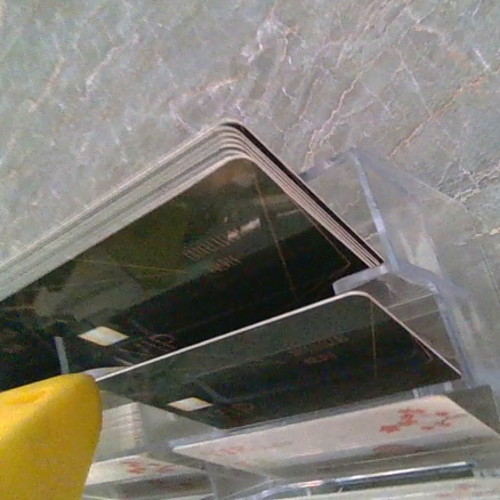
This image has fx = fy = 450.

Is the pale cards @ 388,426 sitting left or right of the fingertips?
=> right
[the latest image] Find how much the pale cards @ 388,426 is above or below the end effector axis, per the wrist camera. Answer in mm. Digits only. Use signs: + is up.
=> -22
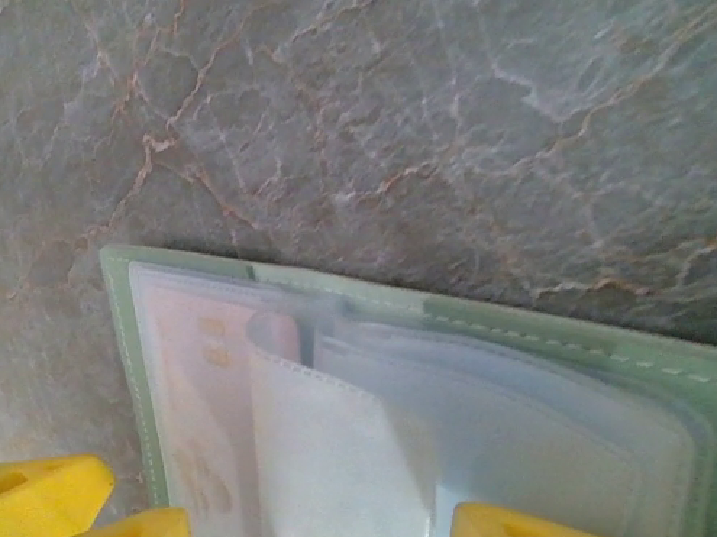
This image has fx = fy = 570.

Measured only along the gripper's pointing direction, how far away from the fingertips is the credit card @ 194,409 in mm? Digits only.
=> 53
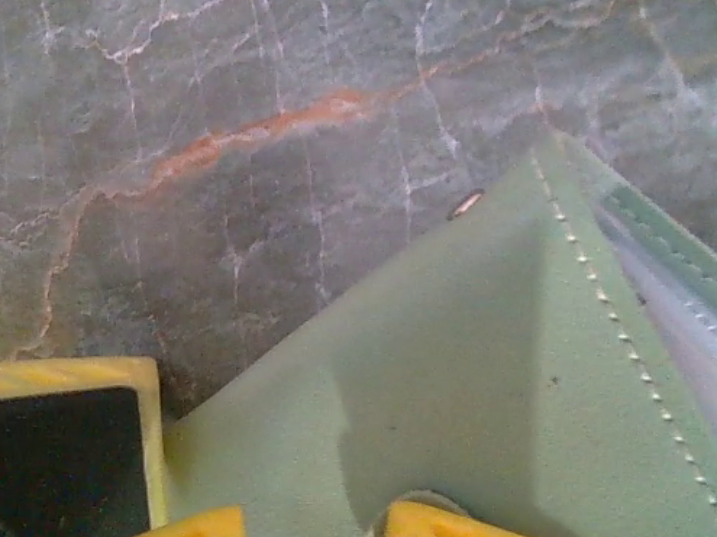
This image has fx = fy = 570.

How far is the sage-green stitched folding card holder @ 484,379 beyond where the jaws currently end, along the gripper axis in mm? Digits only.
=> 7
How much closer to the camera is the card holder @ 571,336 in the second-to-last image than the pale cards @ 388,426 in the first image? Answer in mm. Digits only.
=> 28
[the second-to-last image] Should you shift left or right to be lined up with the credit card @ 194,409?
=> left
